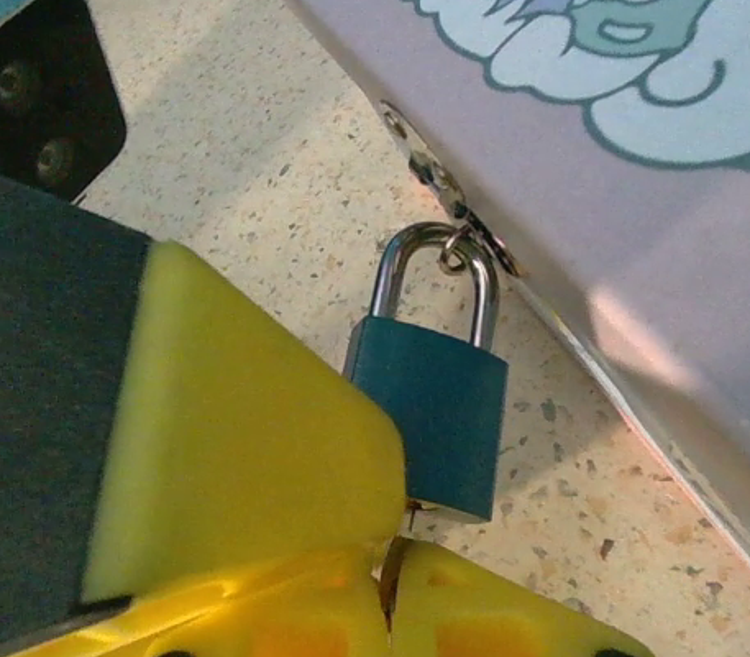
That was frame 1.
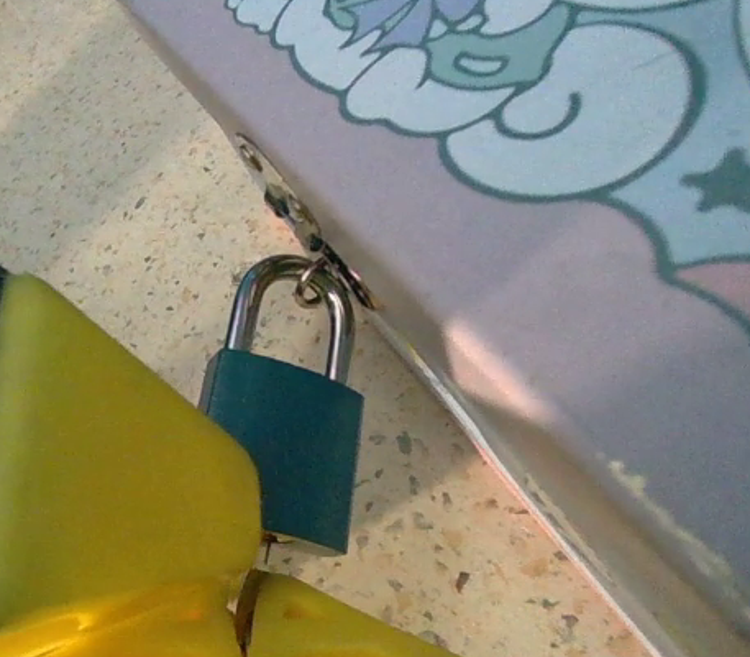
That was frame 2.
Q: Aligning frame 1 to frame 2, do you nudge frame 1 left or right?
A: left
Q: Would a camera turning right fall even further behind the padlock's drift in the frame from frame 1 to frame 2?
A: yes
